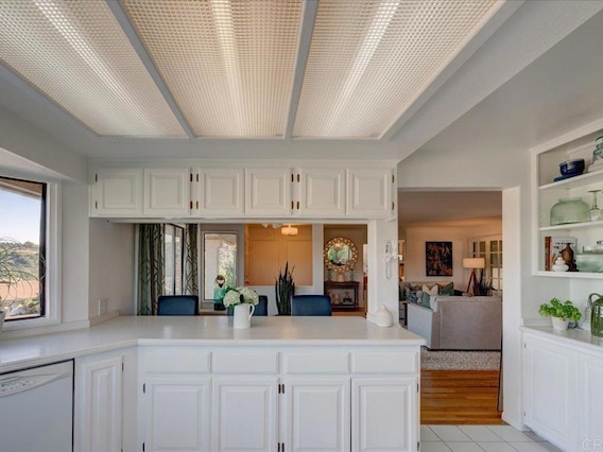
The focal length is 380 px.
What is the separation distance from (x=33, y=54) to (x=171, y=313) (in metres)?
2.66

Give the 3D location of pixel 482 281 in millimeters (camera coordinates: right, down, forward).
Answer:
(4630, 1427, 9834)

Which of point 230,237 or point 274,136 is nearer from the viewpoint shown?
point 274,136

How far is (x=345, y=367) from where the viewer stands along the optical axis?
8.44ft

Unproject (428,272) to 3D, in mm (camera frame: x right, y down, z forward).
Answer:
(3576, 1303, 10822)

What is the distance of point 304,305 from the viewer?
3801 mm

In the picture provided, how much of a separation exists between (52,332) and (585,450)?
375cm

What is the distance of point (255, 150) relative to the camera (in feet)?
8.99

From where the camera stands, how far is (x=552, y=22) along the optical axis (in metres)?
1.27

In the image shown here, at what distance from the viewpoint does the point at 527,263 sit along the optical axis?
332 centimetres

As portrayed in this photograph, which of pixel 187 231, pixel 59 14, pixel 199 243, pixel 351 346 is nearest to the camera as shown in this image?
pixel 59 14

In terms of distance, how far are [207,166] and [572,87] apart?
238 centimetres

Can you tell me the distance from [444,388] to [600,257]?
2.23 meters

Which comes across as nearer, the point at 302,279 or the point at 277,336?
the point at 277,336

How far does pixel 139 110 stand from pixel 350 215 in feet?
5.40

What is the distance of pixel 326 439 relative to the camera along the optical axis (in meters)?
2.55

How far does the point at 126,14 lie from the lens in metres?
1.23

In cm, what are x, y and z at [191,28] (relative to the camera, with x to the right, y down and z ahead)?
(-38, -69, 133)

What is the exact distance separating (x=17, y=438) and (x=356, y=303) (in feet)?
30.2

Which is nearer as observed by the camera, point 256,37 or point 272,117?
point 256,37

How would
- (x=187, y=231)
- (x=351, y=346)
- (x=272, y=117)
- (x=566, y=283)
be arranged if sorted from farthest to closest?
(x=187, y=231) → (x=566, y=283) → (x=351, y=346) → (x=272, y=117)

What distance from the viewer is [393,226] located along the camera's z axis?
321 centimetres

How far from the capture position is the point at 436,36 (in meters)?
1.38
